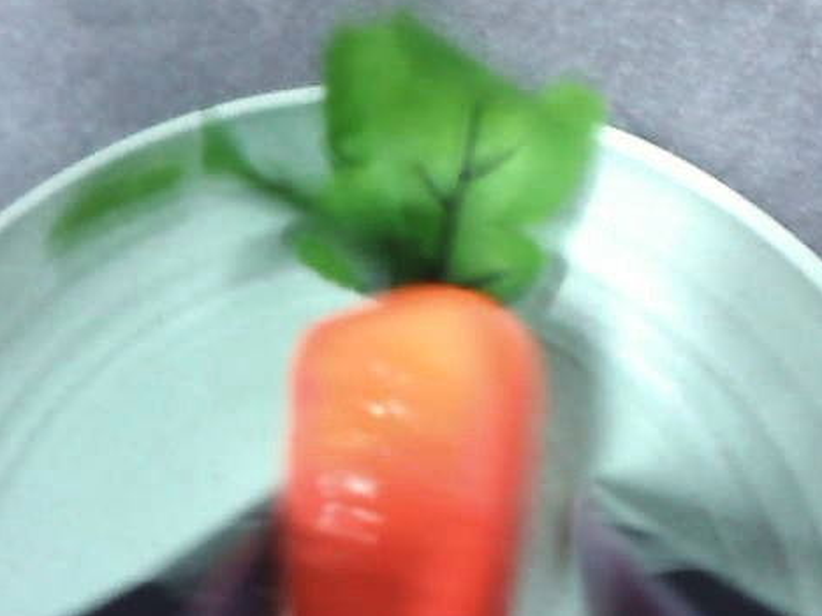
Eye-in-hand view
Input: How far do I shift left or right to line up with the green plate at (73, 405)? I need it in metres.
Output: 0.072m left
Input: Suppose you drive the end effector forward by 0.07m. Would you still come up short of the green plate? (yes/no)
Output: No
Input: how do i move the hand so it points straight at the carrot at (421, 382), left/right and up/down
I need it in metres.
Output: 0.001m left, then 0.030m up
